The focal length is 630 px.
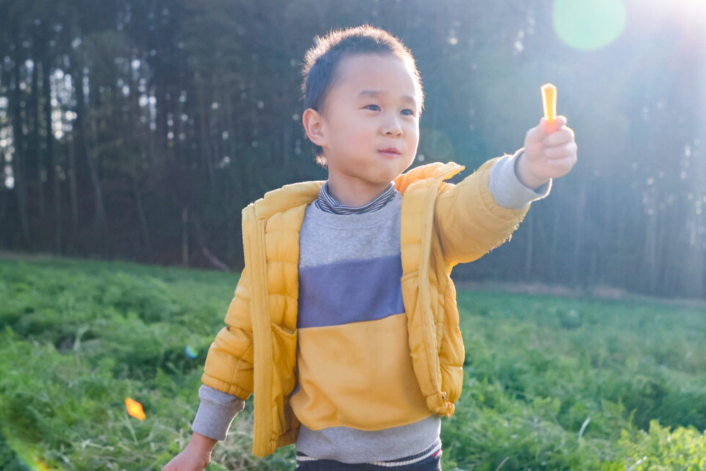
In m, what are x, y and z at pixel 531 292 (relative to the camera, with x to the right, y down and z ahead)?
(4.34, 1.39, 15.43)

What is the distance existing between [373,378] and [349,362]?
0.06 meters

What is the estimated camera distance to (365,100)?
147 centimetres

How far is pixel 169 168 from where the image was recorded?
16317 mm

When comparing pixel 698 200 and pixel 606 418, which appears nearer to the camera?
pixel 606 418

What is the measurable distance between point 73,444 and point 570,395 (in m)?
2.60

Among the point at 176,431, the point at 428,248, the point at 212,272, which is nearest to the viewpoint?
the point at 428,248

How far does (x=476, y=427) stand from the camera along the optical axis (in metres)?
2.70

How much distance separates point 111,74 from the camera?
49.8ft

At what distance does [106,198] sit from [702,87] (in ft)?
49.8

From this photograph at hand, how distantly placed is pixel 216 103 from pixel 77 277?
313 inches

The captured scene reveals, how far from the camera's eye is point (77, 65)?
15.5m

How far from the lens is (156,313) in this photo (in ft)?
19.2

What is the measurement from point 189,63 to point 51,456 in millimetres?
13270

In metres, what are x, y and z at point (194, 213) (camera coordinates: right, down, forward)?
(-4.08, -0.57, 16.29)

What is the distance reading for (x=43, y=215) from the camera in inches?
662

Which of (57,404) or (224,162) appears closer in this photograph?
(57,404)

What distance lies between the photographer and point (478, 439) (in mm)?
2646

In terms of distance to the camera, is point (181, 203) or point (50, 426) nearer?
point (50, 426)

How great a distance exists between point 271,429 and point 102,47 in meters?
14.9

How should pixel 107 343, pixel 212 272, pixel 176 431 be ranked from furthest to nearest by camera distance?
pixel 212 272 → pixel 107 343 → pixel 176 431

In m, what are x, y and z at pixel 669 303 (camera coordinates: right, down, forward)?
(7.23, 1.55, 14.51)

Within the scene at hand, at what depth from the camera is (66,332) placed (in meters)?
4.94
